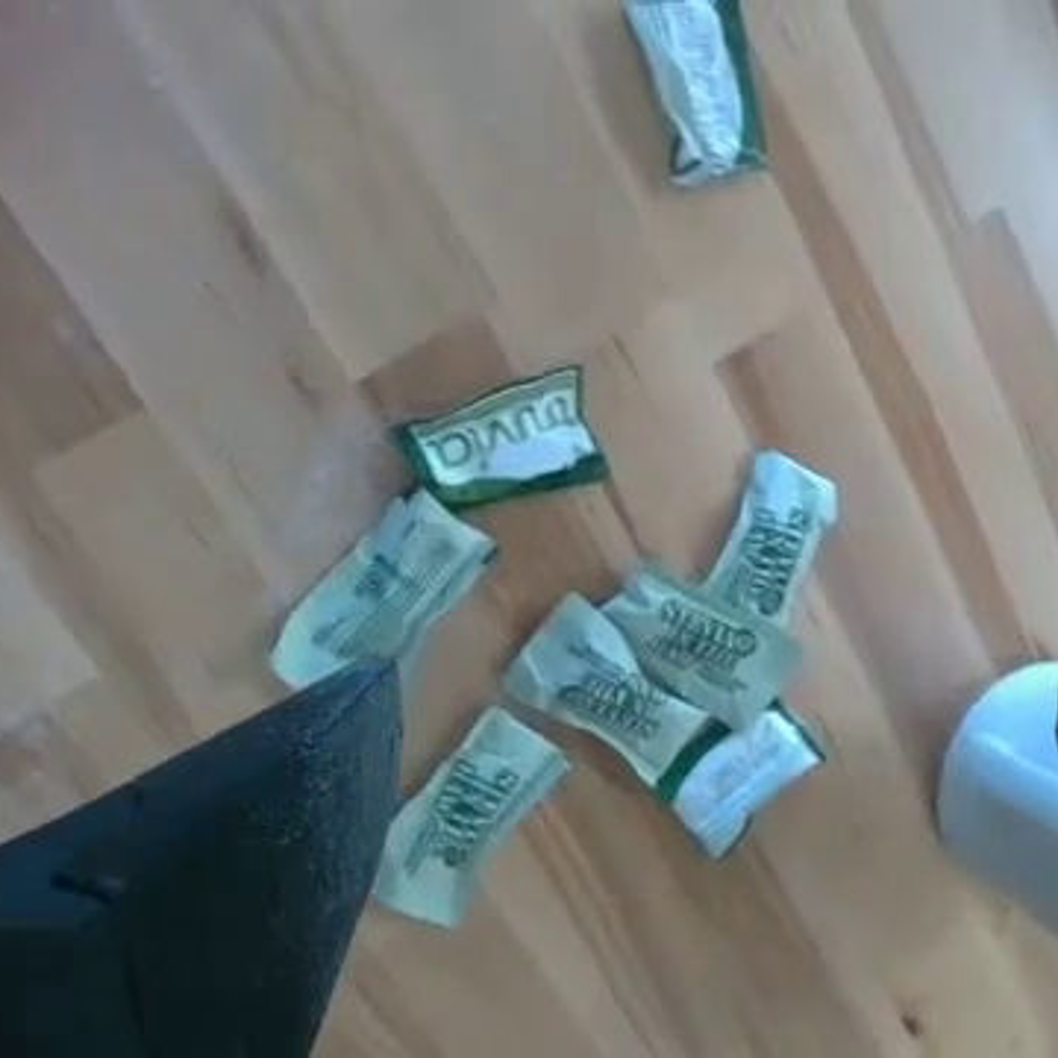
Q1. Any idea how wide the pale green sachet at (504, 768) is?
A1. 2.7 centimetres

